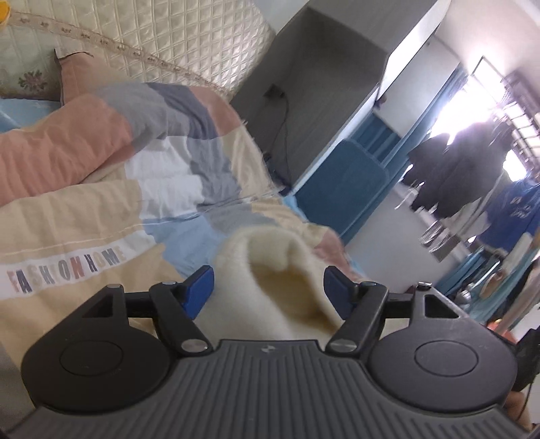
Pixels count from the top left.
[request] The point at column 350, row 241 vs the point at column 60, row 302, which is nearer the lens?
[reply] the point at column 60, row 302
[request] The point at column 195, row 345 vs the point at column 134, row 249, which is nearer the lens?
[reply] the point at column 195, row 345
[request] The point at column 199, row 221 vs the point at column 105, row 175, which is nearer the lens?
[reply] the point at column 105, row 175
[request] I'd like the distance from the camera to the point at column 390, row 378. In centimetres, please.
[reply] 4.6 cm
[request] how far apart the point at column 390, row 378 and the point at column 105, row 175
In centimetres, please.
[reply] 36.4 cm
